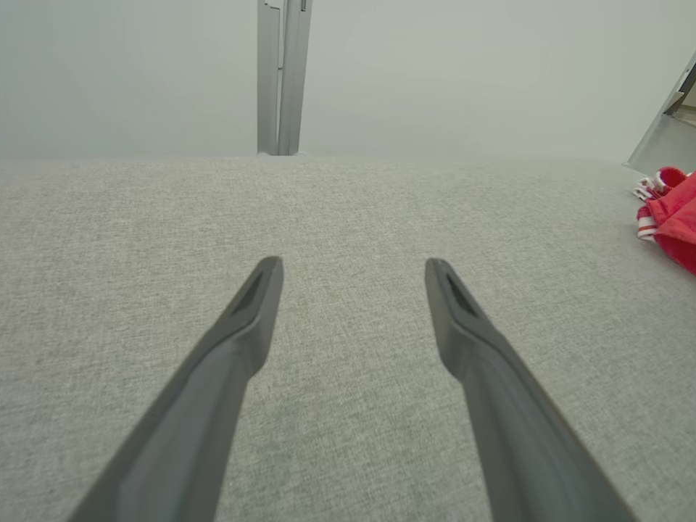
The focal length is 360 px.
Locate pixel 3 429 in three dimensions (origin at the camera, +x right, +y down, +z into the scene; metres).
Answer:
(-0.120, 0.059, 0.117)

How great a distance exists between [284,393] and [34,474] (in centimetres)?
8.5

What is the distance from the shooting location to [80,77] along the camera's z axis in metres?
0.47

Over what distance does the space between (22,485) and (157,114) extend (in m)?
0.55

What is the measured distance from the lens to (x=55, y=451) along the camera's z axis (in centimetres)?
11.5

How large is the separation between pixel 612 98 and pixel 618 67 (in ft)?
0.25

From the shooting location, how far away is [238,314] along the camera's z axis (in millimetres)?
82

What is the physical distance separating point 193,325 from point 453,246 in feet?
0.56

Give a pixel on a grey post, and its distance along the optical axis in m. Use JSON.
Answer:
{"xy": [281, 72], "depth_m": 0.556}

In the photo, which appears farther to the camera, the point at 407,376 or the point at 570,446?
the point at 407,376

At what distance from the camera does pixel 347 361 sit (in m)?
0.16

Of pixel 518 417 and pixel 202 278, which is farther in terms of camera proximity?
pixel 202 278

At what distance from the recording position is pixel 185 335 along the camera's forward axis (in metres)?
0.16

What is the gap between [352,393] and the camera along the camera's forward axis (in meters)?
0.15

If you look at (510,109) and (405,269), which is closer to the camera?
(405,269)

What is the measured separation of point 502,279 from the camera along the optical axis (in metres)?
0.23

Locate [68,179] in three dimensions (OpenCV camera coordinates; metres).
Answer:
(-0.205, -0.060, 0.249)

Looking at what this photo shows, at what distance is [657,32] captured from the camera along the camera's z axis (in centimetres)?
74.5
